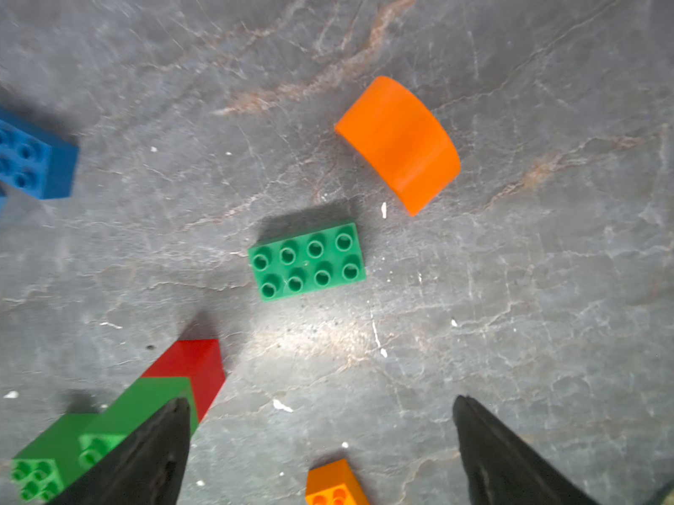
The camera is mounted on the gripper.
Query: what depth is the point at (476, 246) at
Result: 0.175m
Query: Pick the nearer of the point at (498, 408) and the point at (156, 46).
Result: the point at (156, 46)
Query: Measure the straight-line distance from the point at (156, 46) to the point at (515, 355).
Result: 0.279m
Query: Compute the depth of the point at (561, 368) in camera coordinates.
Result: 0.191m
